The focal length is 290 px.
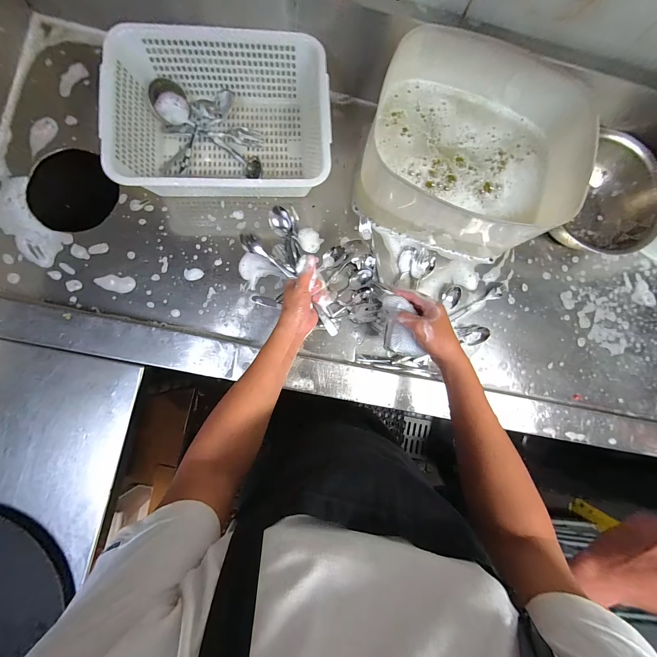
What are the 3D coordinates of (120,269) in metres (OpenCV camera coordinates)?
(-0.427, -0.120, 0.588)

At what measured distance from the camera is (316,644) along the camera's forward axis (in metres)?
0.176

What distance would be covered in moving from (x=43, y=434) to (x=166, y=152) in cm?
60.1

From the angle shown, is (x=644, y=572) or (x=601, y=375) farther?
(x=601, y=375)

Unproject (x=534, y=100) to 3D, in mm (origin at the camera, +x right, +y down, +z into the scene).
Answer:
(410, -453, 571)

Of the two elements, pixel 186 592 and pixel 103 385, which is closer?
pixel 186 592

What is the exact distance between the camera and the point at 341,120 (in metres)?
0.615

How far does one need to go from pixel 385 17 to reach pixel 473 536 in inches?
36.07

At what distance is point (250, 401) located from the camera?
41.9cm

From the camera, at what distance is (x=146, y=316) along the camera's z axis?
0.581 meters

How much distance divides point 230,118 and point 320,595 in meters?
0.785

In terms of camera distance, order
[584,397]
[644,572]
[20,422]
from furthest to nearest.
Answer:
[584,397], [20,422], [644,572]

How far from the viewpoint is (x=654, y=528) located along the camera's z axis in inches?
15.19

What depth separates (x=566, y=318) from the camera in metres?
0.667

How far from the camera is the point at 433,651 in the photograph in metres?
0.179

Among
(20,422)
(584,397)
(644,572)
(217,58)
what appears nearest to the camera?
(644,572)

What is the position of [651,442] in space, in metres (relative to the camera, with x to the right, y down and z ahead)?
(0.714, 0.251, 0.633)

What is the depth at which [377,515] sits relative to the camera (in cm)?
29.2

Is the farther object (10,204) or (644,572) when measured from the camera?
(10,204)

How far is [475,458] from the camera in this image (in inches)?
15.68

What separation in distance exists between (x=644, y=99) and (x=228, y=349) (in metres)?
1.124

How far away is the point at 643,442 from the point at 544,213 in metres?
0.547

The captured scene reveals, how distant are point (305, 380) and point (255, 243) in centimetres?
27.7
